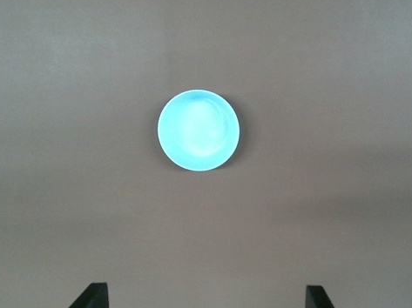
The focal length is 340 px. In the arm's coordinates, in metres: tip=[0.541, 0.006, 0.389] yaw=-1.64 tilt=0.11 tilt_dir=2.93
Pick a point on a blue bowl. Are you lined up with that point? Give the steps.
Blue bowl: pixel (199, 130)
Spot straight below the gripper: (225, 158)
Error right in the image ≈ -0.043 m
Error up in the image ≈ 0.039 m
Image right, in the arm's axes = (cos(yaw), sin(yaw)) = (cos(-1.64), sin(-1.64)) = (-0.069, -0.998)
Image up, in the arm's axes = (-sin(yaw), cos(yaw)) = (0.998, -0.069)
Move = error right × image right + error up × image up = -0.043 × (-0.069, -0.998) + 0.039 × (0.998, -0.069) = (0.042, 0.040) m
Target = tip + move = (0.541, 0.006) + (0.042, 0.040) = (0.583, 0.046) m
Length of the move = √(0.042² + 0.040²) = 0.058 m
Lined up (within 0.02 m)? 0.058 ≥ 0.02, so no
